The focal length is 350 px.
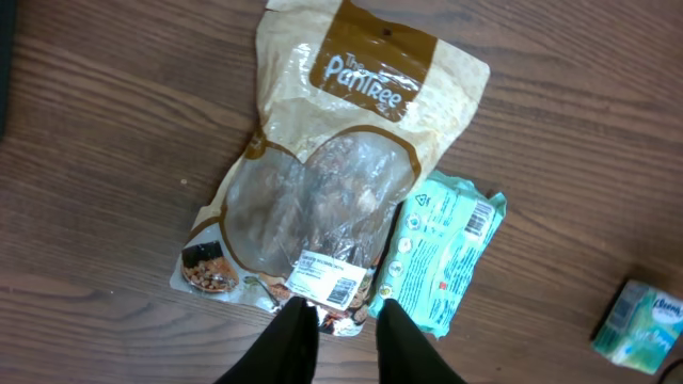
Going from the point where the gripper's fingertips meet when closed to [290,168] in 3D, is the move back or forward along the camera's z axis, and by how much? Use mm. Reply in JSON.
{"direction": "forward", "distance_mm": 121}

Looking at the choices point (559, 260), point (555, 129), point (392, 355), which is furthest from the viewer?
point (559, 260)

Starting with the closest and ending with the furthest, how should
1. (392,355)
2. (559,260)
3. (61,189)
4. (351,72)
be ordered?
(392,355) < (351,72) < (61,189) < (559,260)

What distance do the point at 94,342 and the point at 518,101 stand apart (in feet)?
1.248

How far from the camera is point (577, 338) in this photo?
334 millimetres

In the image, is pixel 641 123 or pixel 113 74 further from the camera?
pixel 641 123

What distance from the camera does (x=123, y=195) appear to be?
0.805 feet

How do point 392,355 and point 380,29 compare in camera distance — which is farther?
point 380,29

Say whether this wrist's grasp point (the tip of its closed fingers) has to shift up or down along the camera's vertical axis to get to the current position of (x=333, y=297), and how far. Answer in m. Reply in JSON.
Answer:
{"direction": "down", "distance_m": 0.040}

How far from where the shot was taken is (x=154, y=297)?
0.266 meters

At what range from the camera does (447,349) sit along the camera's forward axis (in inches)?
12.44

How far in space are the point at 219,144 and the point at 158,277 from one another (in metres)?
0.114

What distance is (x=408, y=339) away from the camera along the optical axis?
69 mm

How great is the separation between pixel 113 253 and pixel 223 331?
0.337 feet

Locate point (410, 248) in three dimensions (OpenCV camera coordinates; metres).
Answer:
(0.050, 0.041, 0.258)

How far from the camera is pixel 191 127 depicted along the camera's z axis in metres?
0.241

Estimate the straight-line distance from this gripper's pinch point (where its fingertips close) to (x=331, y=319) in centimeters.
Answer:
17.6

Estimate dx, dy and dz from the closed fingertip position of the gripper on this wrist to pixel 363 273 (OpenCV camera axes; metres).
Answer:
(0.015, 0.023, 0.149)

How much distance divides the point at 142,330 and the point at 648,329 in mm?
433

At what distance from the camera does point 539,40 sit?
10.19 inches

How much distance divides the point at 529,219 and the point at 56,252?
1.217ft

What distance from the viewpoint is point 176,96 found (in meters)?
0.235

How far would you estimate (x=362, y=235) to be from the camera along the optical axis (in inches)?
9.43

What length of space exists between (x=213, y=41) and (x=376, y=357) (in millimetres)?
284

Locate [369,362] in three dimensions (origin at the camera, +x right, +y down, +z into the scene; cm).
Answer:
(2.4, 15.1, 30.7)

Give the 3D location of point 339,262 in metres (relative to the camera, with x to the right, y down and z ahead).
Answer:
(-0.002, 0.048, 0.239)

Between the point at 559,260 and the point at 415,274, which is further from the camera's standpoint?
the point at 559,260
